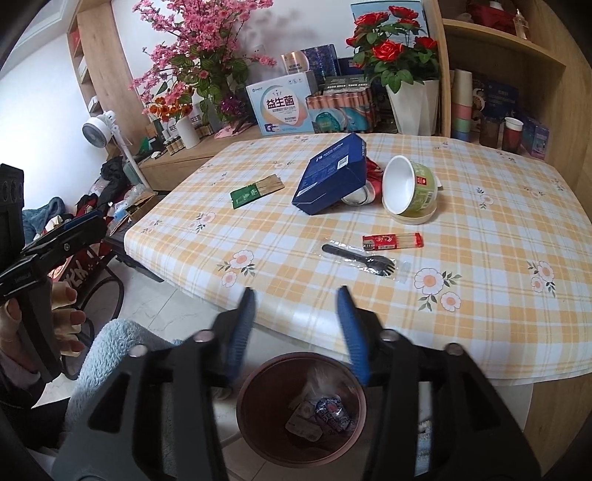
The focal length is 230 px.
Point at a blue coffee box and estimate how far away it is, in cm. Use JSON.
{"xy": [333, 176], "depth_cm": 31.3}
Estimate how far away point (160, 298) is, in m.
1.015
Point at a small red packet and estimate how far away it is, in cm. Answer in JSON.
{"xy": [392, 241], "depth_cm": 29.2}
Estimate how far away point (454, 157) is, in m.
0.427
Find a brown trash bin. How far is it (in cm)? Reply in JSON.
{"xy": [300, 406], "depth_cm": 52.7}
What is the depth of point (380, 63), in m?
0.447
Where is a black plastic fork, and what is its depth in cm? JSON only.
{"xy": [361, 259], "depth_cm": 29.2}
